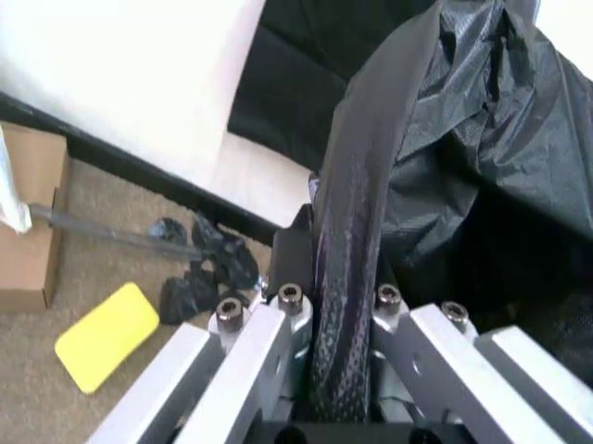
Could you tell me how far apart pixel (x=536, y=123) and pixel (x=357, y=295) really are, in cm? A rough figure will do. 14 centimetres.
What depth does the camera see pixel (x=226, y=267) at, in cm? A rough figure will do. 57 centimetres.
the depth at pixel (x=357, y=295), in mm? 87 millimetres.
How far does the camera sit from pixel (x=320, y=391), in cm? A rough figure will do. 8 centimetres.
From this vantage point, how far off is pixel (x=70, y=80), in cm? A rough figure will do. 41 centimetres.
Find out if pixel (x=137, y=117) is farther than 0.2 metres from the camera Yes.
